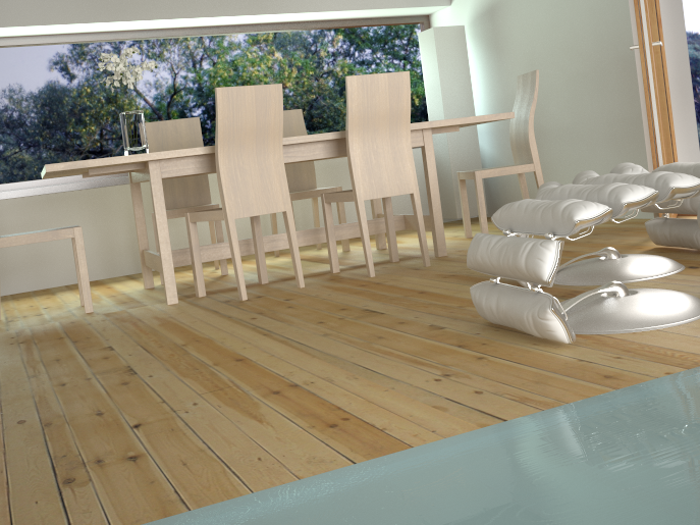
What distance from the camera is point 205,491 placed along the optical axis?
5.81 ft

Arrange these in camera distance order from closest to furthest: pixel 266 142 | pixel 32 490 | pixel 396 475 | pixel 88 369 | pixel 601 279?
1. pixel 396 475
2. pixel 32 490
3. pixel 88 369
4. pixel 601 279
5. pixel 266 142

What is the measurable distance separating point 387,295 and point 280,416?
174 cm

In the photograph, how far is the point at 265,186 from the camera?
4.46 m

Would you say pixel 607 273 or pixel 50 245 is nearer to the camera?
pixel 607 273

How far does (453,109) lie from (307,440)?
208 inches

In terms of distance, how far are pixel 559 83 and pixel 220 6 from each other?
2.56m

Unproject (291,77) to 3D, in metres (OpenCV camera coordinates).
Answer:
(-0.48, -1.51, 7.33)

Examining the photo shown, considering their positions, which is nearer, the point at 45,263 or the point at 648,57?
the point at 648,57

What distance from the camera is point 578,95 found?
602 centimetres

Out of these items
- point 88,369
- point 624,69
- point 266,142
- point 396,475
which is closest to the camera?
point 396,475

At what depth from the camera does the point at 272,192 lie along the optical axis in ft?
14.7

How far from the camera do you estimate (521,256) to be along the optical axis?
255 centimetres

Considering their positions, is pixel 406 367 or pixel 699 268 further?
pixel 699 268

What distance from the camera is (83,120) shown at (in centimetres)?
674

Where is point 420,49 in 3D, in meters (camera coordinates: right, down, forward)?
(0.56, -1.70, 7.10)

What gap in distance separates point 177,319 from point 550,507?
9.19 feet

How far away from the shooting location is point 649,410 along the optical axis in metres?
1.86

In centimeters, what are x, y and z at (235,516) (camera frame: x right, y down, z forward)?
(-20, 44, 162)

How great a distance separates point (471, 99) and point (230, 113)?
3158 mm

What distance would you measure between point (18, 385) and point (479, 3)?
5.05 metres

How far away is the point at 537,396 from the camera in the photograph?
208 centimetres

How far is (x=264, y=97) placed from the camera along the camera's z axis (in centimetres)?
437
